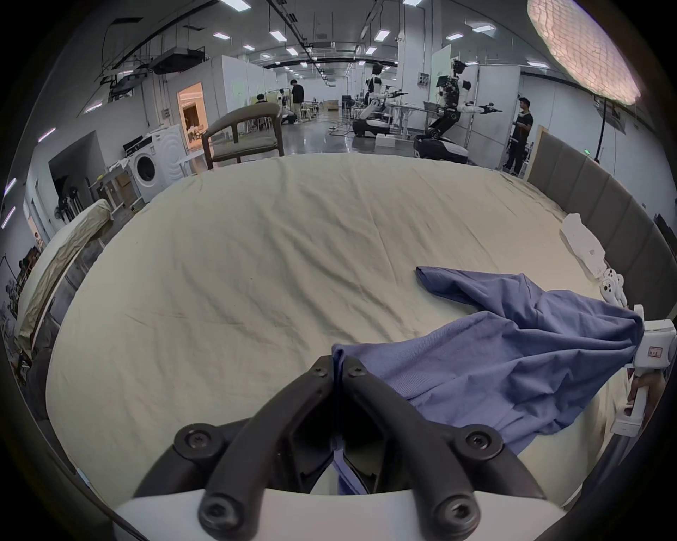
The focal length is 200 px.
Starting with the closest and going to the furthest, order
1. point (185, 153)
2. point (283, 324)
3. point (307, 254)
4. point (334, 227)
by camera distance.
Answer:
point (283, 324)
point (307, 254)
point (334, 227)
point (185, 153)

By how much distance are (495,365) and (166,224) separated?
0.748 metres

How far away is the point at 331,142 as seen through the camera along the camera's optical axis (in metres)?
3.067

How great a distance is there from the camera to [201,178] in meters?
0.670

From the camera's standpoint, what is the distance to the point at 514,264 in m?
0.301

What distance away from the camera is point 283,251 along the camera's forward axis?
1.049 ft

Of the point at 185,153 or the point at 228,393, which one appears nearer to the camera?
the point at 228,393

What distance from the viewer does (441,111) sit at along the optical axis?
1741 millimetres

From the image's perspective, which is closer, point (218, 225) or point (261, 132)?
point (218, 225)

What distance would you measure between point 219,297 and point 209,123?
7777mm

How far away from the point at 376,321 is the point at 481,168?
104.8cm

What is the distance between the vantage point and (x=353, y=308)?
9.68 inches

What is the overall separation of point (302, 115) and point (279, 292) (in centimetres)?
747.7

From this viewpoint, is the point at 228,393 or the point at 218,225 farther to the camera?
the point at 218,225

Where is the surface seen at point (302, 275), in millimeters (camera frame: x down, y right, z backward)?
(6, -53, -284)

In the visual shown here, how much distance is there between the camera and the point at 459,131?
8.402ft

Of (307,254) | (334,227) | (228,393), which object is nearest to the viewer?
(228,393)

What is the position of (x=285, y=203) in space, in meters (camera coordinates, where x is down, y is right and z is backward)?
(-0.155, -0.122, -0.433)

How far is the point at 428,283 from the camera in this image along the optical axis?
268 millimetres

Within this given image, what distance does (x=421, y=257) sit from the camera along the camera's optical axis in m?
0.310

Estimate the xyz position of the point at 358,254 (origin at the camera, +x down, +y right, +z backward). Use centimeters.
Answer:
(-2.7, 3.0, -31.4)

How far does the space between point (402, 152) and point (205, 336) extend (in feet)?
10.671

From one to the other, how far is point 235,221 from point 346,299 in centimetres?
31.0
